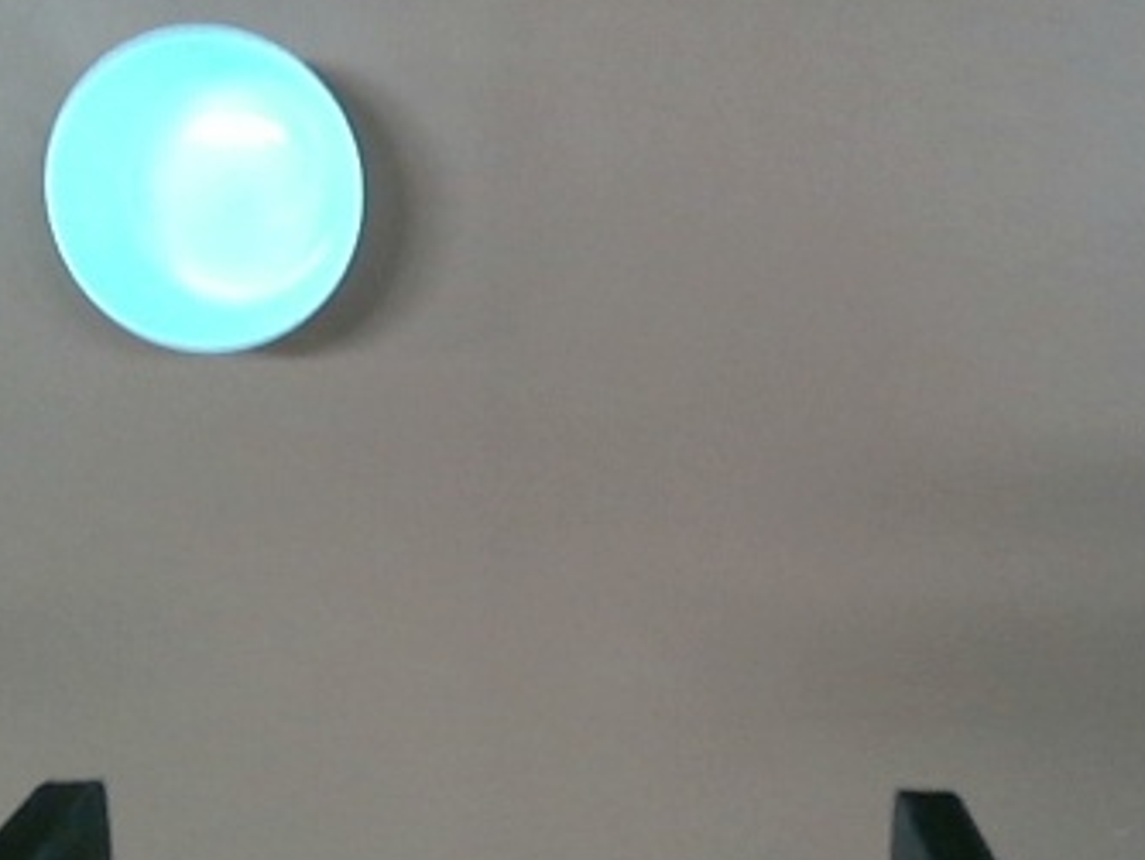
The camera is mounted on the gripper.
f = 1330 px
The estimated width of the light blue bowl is 119 millimeters.
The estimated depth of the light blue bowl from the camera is 524 millimeters.
